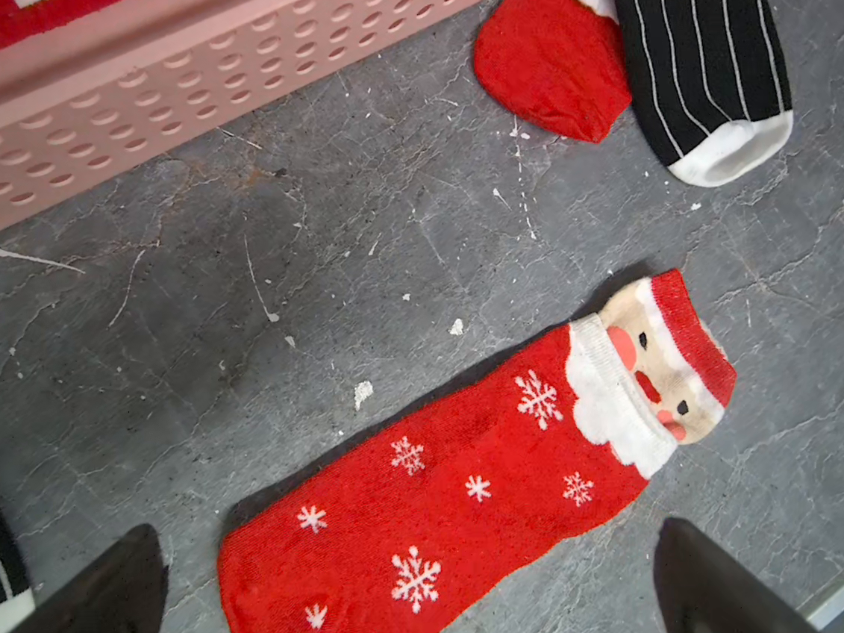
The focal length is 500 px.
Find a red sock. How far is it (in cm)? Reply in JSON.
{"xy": [363, 562], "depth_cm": 20.9}
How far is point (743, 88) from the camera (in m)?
0.262
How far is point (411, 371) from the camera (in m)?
0.231
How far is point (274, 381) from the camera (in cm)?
22.0
